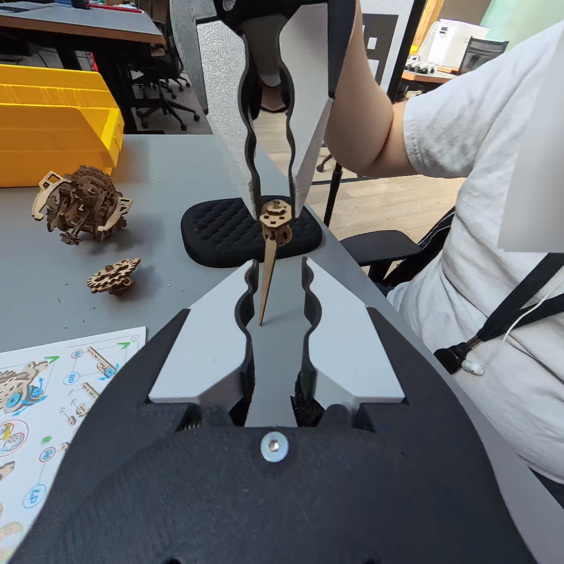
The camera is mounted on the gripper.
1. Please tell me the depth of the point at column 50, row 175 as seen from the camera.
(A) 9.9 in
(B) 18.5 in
A
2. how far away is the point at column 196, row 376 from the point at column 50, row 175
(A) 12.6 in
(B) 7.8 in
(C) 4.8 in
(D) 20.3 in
A
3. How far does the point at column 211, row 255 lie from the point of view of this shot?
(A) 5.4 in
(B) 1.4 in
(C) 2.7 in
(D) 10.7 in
D
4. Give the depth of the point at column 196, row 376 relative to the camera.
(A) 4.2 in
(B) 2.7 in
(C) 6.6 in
B
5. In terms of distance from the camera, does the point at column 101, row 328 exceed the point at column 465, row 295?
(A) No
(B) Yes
A
